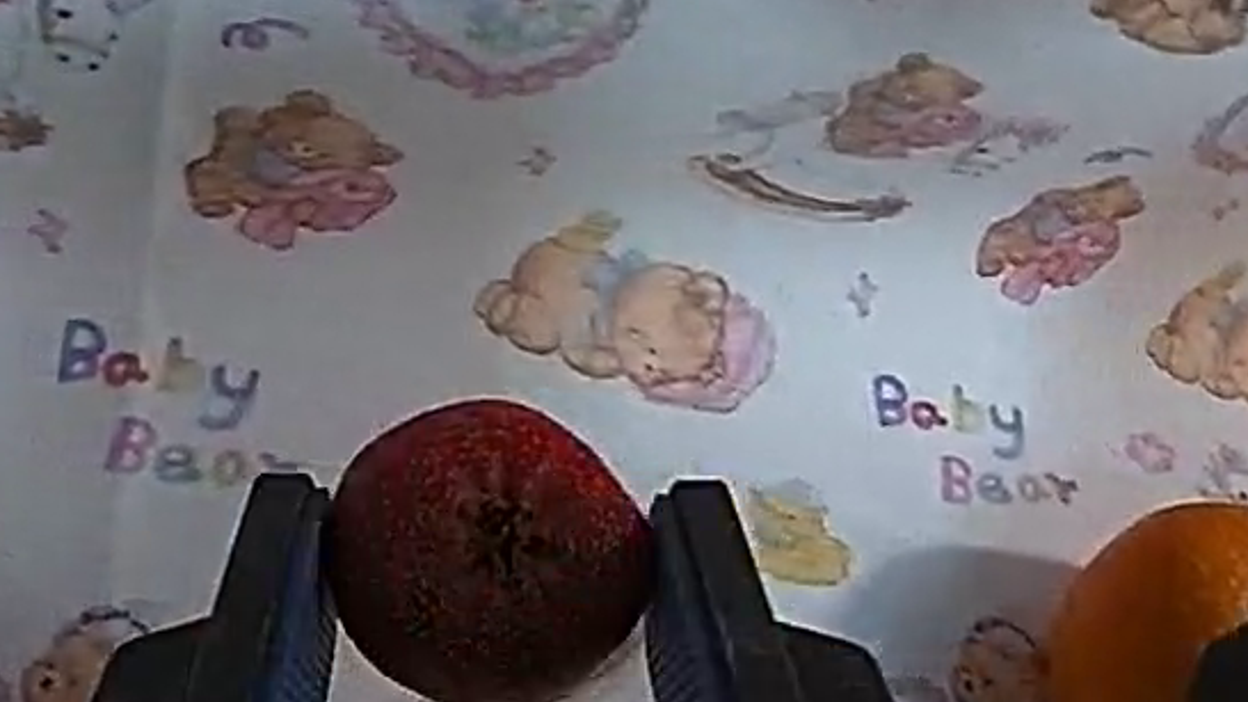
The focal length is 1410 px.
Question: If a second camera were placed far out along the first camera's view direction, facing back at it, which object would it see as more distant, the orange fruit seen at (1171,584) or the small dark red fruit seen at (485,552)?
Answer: The small dark red fruit

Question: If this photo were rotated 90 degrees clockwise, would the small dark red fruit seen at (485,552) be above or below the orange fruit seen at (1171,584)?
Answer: Above

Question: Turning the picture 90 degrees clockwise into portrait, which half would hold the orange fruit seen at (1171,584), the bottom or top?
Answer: Bottom

